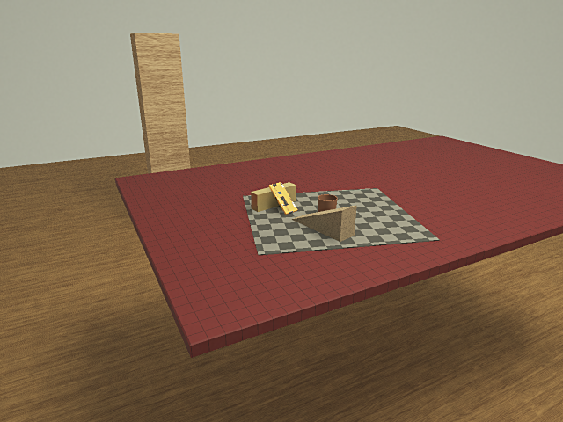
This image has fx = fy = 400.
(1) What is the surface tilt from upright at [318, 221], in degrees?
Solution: 0
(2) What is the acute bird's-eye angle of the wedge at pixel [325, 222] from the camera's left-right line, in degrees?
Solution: 49
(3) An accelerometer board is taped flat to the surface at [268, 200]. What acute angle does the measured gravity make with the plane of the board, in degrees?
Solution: 0
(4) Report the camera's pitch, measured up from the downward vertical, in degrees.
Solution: 68
